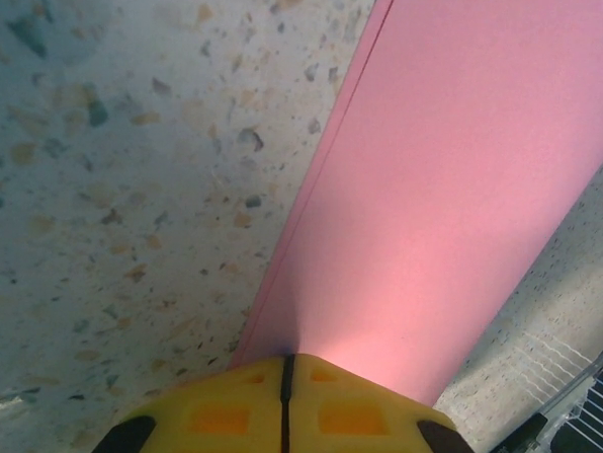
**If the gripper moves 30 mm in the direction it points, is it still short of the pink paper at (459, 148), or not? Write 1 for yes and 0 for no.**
0

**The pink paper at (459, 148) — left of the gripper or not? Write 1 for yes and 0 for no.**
0

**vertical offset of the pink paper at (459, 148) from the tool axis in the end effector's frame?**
Up by 49 mm

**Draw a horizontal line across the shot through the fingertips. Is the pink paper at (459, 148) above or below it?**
Above

